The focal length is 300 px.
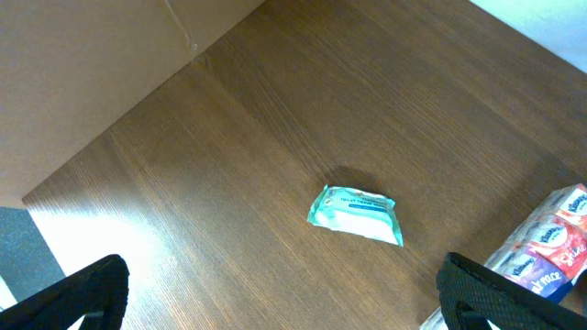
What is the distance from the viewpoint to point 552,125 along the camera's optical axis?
44.5 cm

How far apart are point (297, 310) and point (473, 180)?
314mm

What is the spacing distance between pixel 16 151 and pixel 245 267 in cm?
37.4

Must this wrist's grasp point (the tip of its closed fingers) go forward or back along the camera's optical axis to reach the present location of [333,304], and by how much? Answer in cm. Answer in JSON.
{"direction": "forward", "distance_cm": 30.8}

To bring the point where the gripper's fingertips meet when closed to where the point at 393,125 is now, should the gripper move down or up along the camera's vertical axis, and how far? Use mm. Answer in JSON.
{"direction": "up", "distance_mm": 98}

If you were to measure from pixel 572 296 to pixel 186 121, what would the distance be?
1.988ft

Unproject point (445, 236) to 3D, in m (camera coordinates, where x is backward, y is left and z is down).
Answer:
(-0.414, -0.211, 0.100)

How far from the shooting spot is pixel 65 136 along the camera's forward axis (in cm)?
46.9

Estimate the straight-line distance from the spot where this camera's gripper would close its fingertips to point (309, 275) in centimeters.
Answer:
34.4

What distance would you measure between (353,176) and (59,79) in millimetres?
433

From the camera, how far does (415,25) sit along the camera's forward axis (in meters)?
0.519

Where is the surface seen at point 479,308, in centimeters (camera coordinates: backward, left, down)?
(-7.3, -4.6, 3.6)

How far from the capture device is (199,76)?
1.745 ft

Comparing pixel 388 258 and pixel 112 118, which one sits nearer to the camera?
pixel 388 258

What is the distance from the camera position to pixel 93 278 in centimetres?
6.8

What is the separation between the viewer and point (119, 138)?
511 mm

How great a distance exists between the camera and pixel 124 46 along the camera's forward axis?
0.432m

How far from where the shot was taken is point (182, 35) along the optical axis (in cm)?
48.9

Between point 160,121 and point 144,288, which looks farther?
point 160,121

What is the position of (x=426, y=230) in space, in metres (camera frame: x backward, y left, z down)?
(-0.419, -0.186, 0.092)

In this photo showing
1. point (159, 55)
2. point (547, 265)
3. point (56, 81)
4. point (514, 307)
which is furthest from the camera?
point (159, 55)

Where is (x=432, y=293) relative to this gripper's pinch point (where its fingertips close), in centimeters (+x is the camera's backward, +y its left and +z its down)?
(0.5, -4.3, 0.5)

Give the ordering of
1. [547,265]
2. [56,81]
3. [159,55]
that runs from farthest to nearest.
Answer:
1. [159,55]
2. [56,81]
3. [547,265]

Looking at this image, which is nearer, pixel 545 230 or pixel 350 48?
pixel 545 230

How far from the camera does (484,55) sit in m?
0.489

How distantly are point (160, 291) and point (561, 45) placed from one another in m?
0.717

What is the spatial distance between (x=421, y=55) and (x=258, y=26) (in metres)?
0.296
